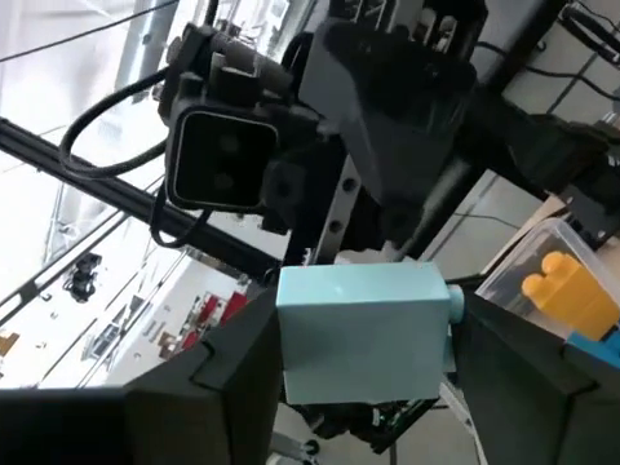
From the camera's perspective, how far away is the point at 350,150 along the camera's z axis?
0.413 feet

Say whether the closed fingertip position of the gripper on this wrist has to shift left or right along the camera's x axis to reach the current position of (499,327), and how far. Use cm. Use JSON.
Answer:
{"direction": "right", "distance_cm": 2.1}

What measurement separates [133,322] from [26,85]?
9.280 ft

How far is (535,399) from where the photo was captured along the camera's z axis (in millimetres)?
65

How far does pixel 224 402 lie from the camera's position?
60 millimetres

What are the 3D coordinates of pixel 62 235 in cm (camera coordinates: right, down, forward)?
(-220.4, 2.9, 383.3)

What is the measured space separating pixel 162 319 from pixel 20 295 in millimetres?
2401

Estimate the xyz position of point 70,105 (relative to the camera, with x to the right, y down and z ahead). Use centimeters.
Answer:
(-178.6, -95.2, 320.6)

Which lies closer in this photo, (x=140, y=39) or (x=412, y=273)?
(x=412, y=273)

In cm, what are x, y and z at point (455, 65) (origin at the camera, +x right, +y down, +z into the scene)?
(5.0, -5.7, 14.1)

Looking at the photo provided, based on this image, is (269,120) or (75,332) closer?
(269,120)

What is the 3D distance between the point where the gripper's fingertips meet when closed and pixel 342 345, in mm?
16

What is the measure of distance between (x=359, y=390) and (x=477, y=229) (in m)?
2.72

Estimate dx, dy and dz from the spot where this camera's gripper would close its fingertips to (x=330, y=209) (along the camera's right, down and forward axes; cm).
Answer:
(-0.7, -2.9, 7.5)

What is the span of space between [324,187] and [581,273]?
0.36m

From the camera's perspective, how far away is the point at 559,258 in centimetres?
42.7

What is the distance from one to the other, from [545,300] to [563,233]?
78 mm

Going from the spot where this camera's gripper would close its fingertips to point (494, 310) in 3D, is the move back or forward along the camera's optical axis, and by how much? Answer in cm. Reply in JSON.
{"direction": "back", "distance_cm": 2.0}

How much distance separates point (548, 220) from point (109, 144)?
3857 millimetres

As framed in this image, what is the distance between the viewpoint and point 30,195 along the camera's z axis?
3420 millimetres

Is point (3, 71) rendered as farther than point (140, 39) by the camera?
No

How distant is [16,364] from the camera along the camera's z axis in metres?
3.91

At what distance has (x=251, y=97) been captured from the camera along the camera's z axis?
0.19 m

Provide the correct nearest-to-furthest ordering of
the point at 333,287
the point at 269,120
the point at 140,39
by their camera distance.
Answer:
1. the point at 333,287
2. the point at 269,120
3. the point at 140,39

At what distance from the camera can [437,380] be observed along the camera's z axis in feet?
0.33

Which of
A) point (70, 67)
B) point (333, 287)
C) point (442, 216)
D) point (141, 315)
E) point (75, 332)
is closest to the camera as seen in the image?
point (333, 287)

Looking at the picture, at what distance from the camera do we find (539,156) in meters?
0.49
